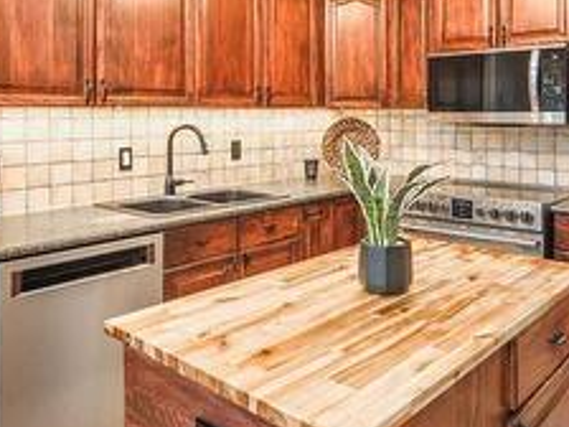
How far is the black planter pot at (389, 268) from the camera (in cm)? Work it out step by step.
Edges: (385, 244), (385, 296)
Actual size ≈ 12.5 cm
Size in pixels = 296 − 244 = 52 px
Focal length ≈ 660 px
Depth = focal length × actual size ÷ size in pixels = 660 × 12.5 ÷ 52 = 158.7 cm
